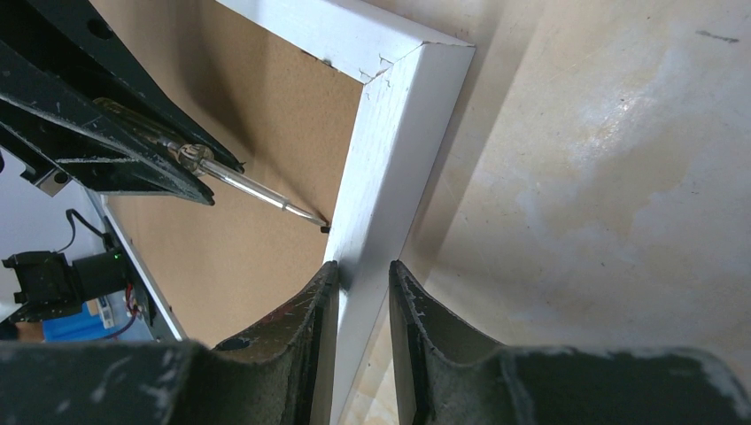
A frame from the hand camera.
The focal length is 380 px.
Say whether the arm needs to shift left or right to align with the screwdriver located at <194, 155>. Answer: Left
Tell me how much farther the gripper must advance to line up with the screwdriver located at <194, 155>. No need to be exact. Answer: About 47 millimetres
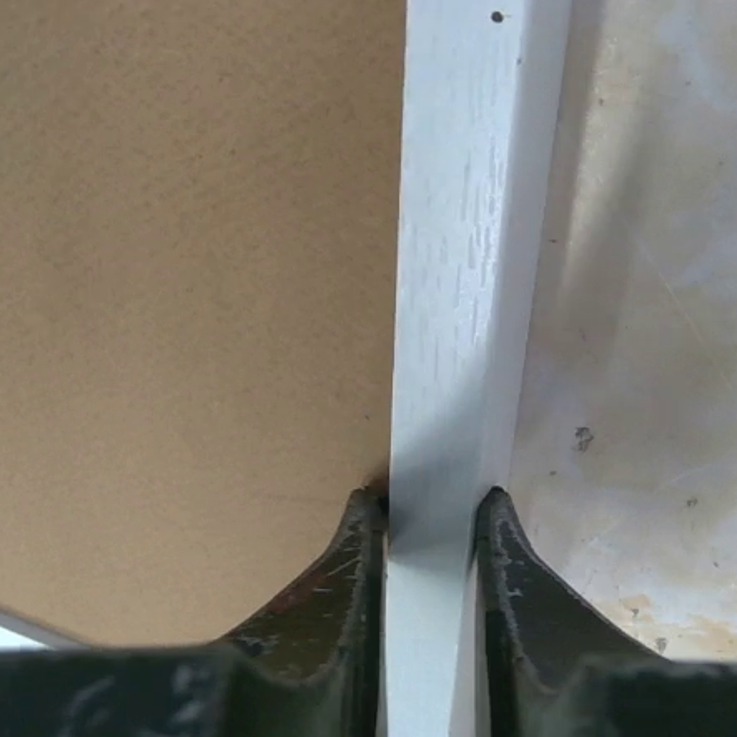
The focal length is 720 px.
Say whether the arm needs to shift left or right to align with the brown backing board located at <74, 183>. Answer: Left
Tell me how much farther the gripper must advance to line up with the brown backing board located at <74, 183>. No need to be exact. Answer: About 43 millimetres
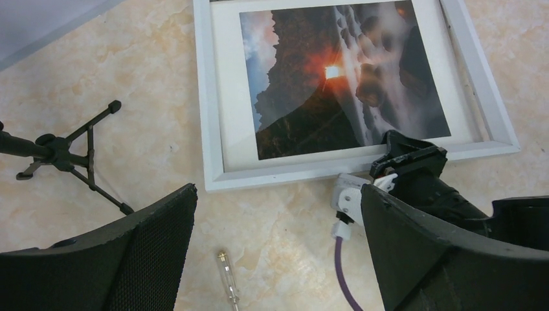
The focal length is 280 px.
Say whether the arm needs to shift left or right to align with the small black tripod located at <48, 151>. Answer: Left
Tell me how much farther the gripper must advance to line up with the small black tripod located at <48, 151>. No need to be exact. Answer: About 129 millimetres
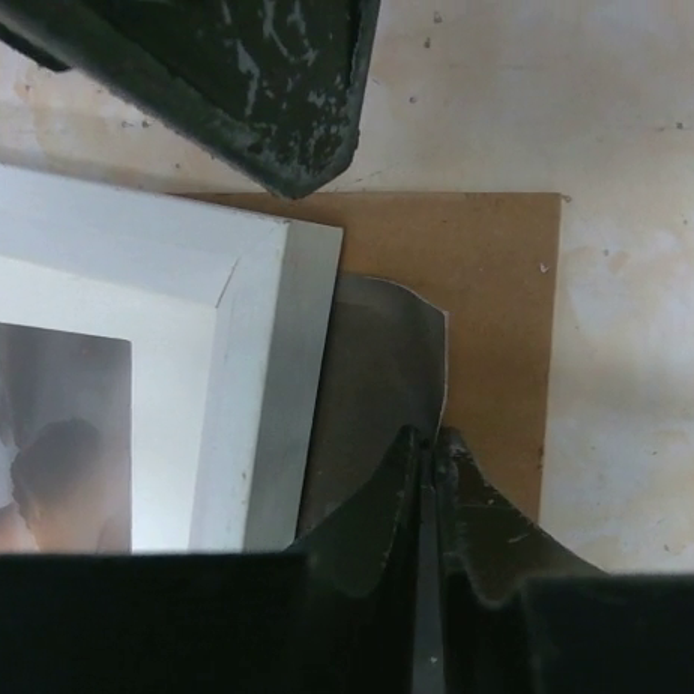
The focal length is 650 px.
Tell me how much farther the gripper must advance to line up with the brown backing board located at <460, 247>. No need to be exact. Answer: About 35 millimetres
